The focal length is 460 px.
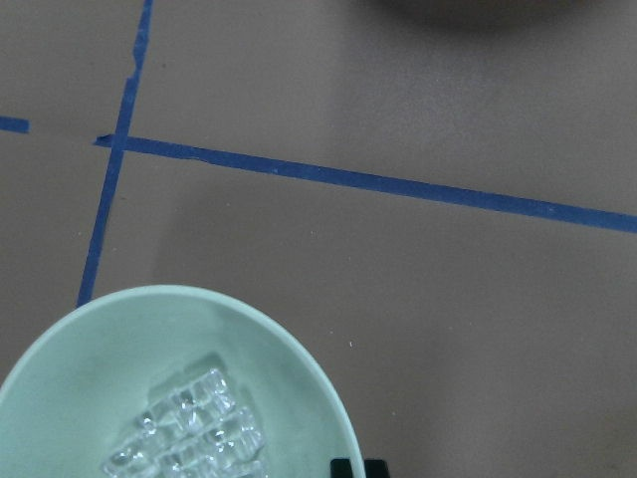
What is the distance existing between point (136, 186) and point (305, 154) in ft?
0.384

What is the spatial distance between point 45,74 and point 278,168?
187 mm

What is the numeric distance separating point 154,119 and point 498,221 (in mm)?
234

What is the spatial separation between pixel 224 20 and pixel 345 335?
0.736 feet

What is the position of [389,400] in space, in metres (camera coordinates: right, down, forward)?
(0.042, 0.099, 0.278)

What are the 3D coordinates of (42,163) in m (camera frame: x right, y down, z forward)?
(-0.196, -0.052, 0.324)

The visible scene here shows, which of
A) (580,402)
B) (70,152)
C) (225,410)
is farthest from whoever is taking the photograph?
(70,152)

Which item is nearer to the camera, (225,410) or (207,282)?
(225,410)

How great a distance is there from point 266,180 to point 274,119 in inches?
1.59

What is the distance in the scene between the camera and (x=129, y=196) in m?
0.312

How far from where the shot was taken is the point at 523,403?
0.268 meters

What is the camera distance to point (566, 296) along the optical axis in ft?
0.883

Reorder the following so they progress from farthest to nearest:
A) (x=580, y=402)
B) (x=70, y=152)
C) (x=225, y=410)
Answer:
(x=70, y=152)
(x=580, y=402)
(x=225, y=410)

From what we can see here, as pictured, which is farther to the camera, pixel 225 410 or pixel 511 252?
pixel 511 252

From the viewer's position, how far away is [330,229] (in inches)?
11.46

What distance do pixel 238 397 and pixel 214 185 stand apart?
0.144 metres

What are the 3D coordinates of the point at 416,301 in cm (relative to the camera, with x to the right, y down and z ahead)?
(5.9, 3.9, 28.1)

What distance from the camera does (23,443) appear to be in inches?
7.01

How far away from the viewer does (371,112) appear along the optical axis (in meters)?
0.293

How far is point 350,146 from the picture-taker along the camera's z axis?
29.3cm

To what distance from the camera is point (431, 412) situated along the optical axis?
0.275 metres

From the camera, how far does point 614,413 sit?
0.261 metres

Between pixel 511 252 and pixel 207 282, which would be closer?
pixel 511 252
